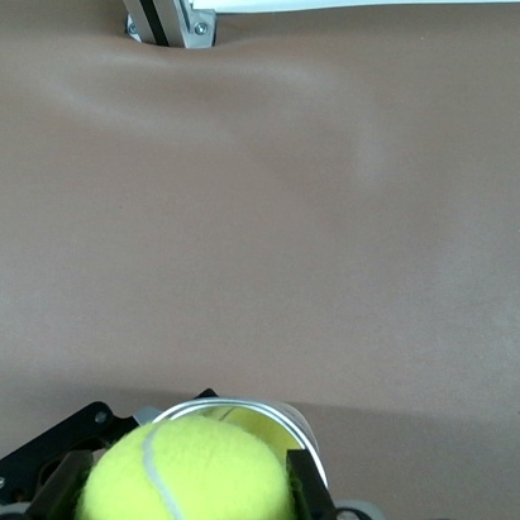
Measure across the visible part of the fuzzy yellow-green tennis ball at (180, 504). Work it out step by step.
Actual span: about 5.5 cm
Edges: (79, 504), (292, 504)
Apparent span = 292 - 79 = 213 px
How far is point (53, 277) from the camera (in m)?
0.404
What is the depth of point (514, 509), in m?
0.340
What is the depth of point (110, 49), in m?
0.423
